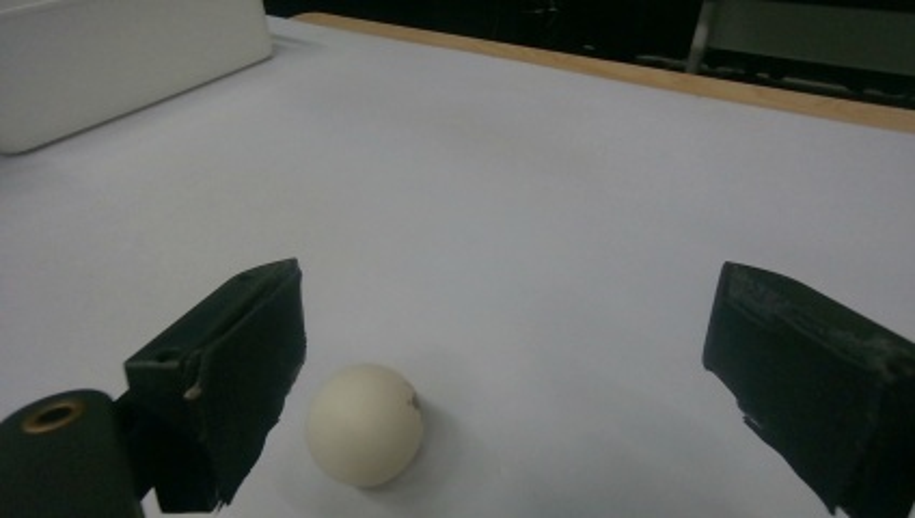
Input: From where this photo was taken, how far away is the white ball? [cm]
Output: ~15.2 cm
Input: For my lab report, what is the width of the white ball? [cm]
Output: ~3.8 cm
